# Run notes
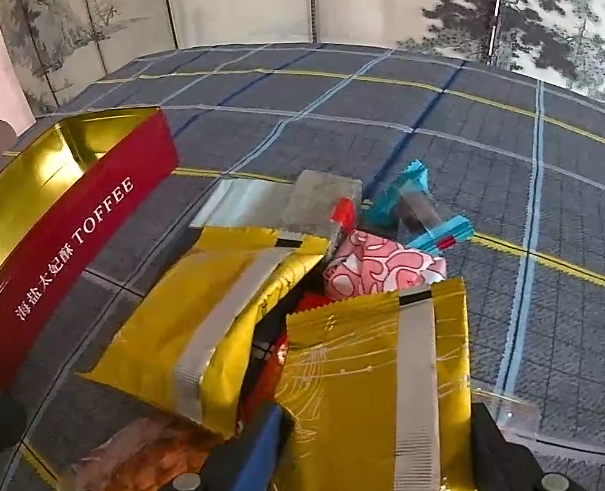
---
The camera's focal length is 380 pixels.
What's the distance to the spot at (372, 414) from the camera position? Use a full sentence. In this image, the depth of the spot at (372, 414) is roughly 4.1 inches.
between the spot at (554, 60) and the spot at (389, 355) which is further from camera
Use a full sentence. From the camera's viewpoint, the farther of the spot at (554, 60) and the spot at (389, 355) is the spot at (554, 60).
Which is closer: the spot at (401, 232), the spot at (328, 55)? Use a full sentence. The spot at (401, 232) and the spot at (328, 55) differ in depth, and the closer of them is the spot at (401, 232).
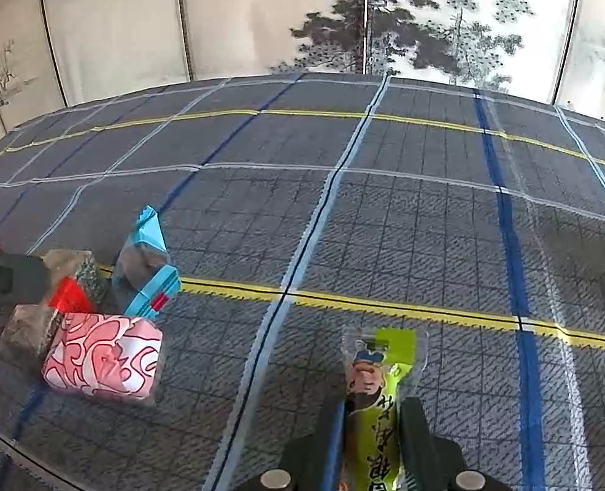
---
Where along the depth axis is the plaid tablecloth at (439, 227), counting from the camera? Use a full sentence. The plaid tablecloth at (439, 227) lies at roughly 7.7 inches from the camera.
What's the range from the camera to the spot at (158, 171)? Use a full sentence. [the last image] The spot at (158, 171) has a depth from the camera of 11.0 inches.
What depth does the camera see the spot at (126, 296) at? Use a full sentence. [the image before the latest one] The z-distance from the camera to the spot at (126, 296) is 7.9 inches.
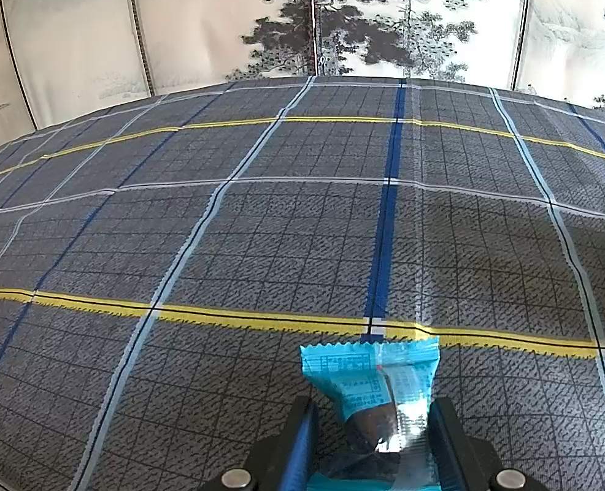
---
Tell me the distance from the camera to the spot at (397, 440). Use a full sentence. The distance from the camera to the spot at (397, 440) is 3.5 inches.
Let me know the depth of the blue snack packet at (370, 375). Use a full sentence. From where the picture was taken, the blue snack packet at (370, 375) is about 4.0 inches away.
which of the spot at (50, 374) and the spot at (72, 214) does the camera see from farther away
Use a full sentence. Out of the spot at (50, 374) and the spot at (72, 214), the one further from the camera is the spot at (72, 214).
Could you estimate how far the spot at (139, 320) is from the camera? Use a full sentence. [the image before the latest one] The distance between the lens and the spot at (139, 320) is 5.4 inches.
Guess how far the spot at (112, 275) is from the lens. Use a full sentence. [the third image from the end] Measured from the camera, the spot at (112, 275) is 8.5 inches away.
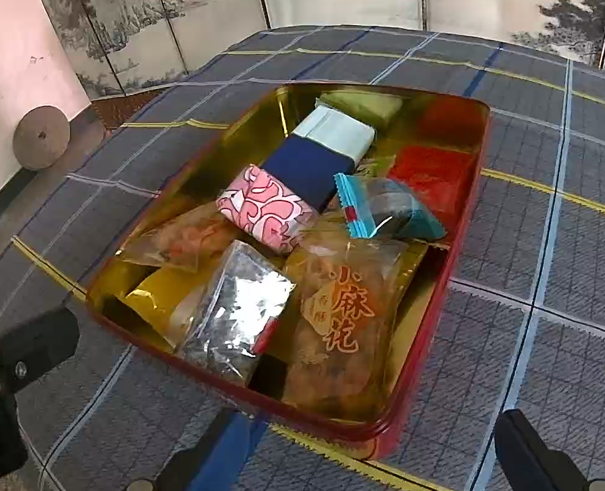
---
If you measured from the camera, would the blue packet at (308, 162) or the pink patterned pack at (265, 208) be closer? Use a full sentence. Between the pink patterned pack at (265, 208) and the blue packet at (308, 162), the nearer to the camera turns out to be the pink patterned pack.
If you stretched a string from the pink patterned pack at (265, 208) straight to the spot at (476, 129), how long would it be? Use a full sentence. The Euclidean distance from the pink patterned pack at (265, 208) to the spot at (476, 129) measures 6.5 inches.
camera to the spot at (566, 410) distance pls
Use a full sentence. The distance between the lens and the spot at (566, 410) is 5.2 inches.
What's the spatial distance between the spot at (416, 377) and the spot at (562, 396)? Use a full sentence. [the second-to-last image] From the spot at (416, 377) to the spot at (562, 396) it is 2.6 inches.
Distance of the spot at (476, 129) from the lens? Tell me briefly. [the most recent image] The spot at (476, 129) sits 9.7 inches from the camera.
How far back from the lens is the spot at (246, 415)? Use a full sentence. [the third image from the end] In camera coordinates, the spot at (246, 415) has a depth of 4.9 inches.
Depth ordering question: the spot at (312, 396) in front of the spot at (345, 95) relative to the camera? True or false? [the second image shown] True.
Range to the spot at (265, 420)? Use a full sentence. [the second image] The range from the camera to the spot at (265, 420) is 4.8 inches.
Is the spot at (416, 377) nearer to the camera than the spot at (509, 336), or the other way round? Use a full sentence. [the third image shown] Between the spot at (416, 377) and the spot at (509, 336), the nearer to the camera turns out to be the spot at (416, 377).
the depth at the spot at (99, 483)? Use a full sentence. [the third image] Relative to the camera, the spot at (99, 483) sits at a depth of 4.3 inches.
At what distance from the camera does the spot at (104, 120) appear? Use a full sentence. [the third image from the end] The spot at (104, 120) has a depth from the camera of 17.3 inches.
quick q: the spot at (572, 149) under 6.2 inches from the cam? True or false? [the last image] False.
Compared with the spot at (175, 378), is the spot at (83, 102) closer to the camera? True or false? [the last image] False.
